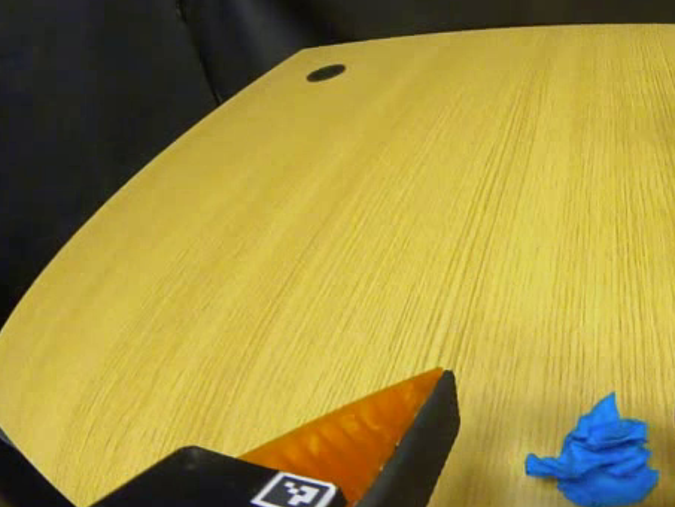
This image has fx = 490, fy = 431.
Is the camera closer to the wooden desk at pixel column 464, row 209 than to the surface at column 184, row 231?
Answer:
Yes
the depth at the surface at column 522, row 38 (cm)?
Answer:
49.6 centimeters
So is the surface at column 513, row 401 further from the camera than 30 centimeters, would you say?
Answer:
No
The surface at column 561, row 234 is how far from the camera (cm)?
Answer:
24.3 centimeters
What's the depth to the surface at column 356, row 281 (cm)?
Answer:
27.6 centimeters
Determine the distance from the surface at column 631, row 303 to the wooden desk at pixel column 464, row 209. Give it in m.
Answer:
0.128 meters
